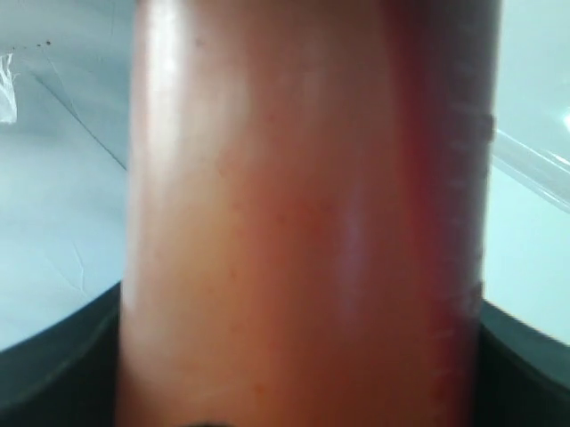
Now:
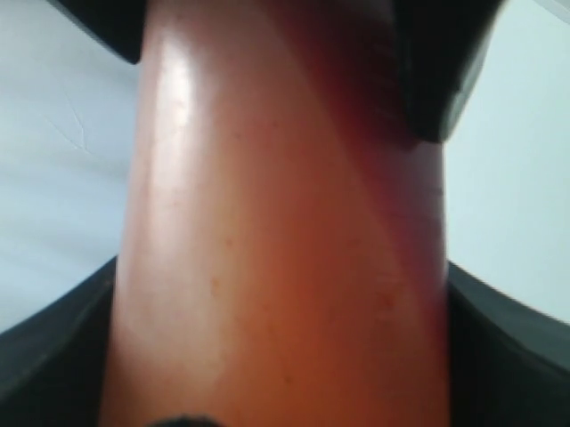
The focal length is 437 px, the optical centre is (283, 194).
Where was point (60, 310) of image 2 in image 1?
on the gripper
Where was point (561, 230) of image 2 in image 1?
hidden
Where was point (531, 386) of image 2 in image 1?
on the gripper
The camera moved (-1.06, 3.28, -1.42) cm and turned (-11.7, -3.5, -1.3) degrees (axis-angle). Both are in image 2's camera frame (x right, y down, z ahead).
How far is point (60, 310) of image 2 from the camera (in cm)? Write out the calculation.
Same point in image 1: it moves with the camera, so can't triangulate
Depth ~ 9.0 cm
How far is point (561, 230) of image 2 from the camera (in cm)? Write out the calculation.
Same point in image 1: hidden, so can't triangulate
Depth ~ 31.4 cm
